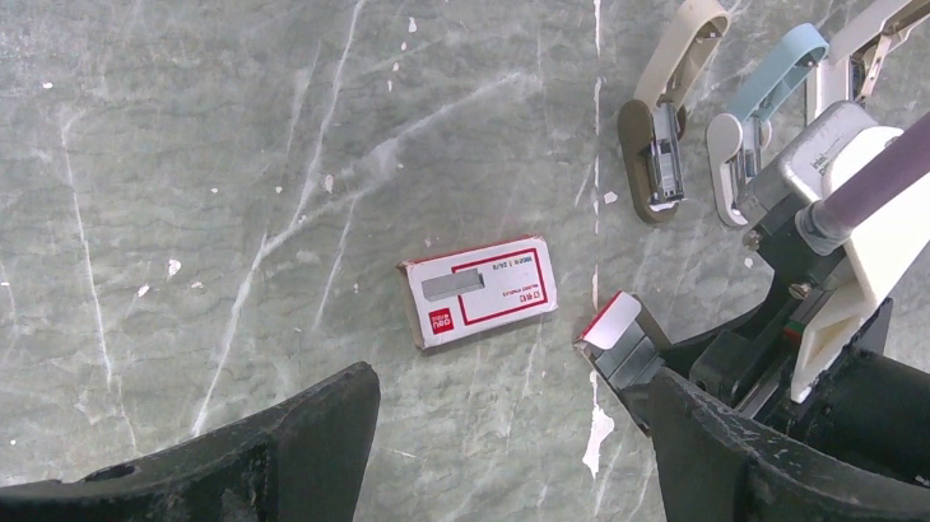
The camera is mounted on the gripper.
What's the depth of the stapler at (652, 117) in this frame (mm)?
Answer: 283 millimetres
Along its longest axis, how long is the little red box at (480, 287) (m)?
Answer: 0.070 metres
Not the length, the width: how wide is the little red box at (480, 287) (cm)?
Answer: 3.7 centimetres
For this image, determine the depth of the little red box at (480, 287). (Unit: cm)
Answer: 24.9 centimetres
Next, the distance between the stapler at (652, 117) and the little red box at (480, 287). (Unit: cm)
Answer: 12.8 centimetres
